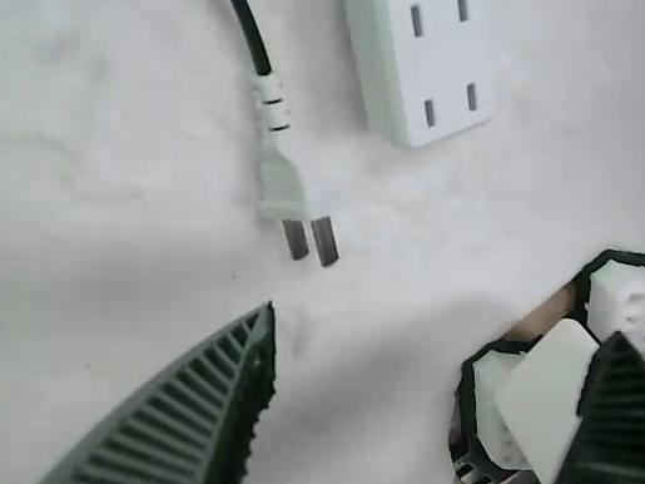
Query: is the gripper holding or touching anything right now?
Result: It doesn't look to be holding anything; the fingers are open.
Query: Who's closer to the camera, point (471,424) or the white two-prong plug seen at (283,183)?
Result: Closer: the white two-prong plug seen at (283,183)
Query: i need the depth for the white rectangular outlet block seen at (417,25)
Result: 13.5cm or so.
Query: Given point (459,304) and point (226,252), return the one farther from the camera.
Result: Point (459,304) lies farther out.
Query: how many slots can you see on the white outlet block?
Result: Four slots
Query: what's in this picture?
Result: A wrist camera view of a pale surface with a white plug on a dark cord, a white outlet block, dark ribbed gripper fingers, and some white pieces in a black-edged holder at lower right.
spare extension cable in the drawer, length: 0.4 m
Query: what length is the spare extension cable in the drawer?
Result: 0.4 m
